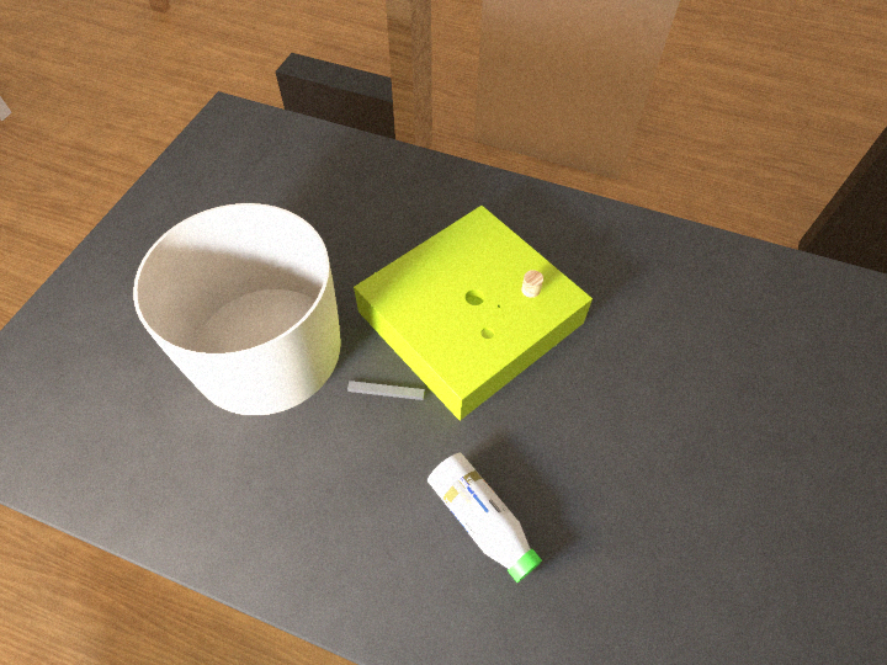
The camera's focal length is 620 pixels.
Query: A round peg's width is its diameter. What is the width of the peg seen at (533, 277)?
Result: approximately 2.1 cm
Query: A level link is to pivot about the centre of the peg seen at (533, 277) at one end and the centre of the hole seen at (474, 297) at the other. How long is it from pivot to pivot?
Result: approximately 6.5 cm
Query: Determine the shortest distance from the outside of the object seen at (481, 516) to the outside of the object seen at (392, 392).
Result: approximately 8.2 cm
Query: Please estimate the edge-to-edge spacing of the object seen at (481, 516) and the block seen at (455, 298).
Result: approximately 4.7 cm
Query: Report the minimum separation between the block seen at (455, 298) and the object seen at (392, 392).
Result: approximately 0.7 cm
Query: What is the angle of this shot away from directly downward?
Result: approximately 32°
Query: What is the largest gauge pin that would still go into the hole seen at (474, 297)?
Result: approximately 2.2 cm
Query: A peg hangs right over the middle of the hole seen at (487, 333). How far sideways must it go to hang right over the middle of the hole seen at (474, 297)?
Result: approximately 4.9 cm
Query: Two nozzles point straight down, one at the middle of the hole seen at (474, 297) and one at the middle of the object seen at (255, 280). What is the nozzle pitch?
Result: approximately 24.1 cm
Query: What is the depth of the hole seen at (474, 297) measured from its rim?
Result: approximately 1.3 cm
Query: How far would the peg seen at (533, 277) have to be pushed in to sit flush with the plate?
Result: approximately 2.2 cm
